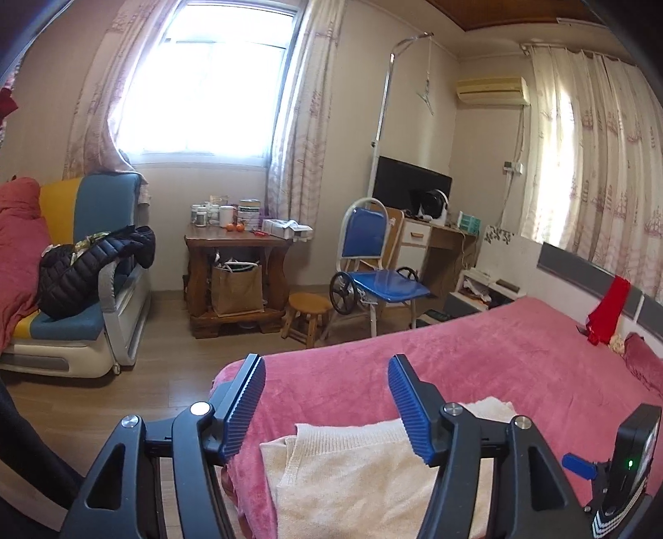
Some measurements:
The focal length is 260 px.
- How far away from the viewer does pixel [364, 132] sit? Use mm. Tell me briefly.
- Pixel [364, 132] sits 1749 mm from the camera.
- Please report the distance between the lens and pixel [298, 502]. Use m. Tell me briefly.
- The distance from the camera to pixel [298, 502] is 0.223 m.
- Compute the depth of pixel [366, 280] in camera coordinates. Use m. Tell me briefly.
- Pixel [366, 280] has a depth from the camera of 1.257 m.
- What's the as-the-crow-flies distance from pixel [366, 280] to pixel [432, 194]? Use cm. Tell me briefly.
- The distance from pixel [366, 280] to pixel [432, 194] is 107.7 cm.
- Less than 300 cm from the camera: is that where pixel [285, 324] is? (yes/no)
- yes
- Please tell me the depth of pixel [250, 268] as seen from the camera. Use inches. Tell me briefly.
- The distance between the lens and pixel [250, 268] is 48.6 in.
